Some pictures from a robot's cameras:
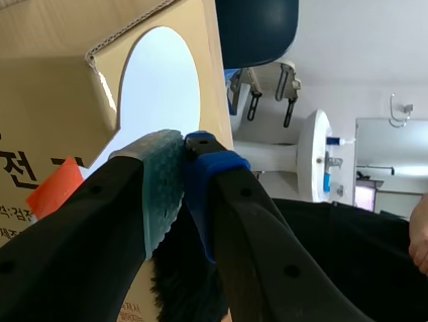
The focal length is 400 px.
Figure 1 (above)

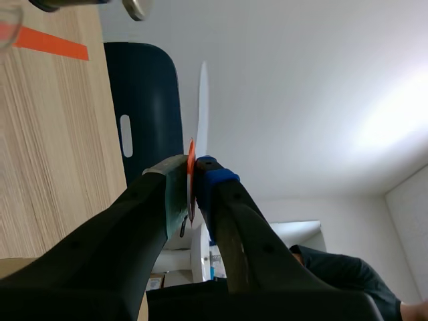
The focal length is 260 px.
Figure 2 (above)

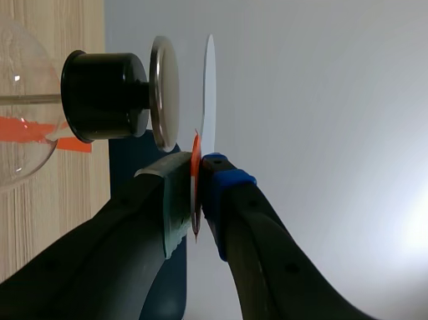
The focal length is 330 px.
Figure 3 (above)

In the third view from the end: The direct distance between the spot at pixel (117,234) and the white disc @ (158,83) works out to 8.7 centimeters.
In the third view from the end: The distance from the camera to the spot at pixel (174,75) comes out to 17.3 centimeters.
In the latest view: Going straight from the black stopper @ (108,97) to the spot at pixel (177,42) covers 86.2 centimeters.
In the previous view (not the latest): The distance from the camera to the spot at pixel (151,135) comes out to 66.3 centimeters.
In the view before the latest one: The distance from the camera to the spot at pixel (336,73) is 108.9 centimeters.
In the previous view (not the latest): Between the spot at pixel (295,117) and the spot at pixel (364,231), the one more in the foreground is the spot at pixel (295,117).
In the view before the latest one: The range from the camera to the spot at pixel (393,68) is 106.1 centimeters.
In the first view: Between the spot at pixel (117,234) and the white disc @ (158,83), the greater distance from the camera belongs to the white disc @ (158,83).
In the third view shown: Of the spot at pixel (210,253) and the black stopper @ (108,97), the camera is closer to the black stopper @ (108,97).
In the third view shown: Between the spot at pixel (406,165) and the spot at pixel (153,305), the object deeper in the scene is the spot at pixel (406,165).
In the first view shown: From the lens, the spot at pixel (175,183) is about 12.3 centimeters away.
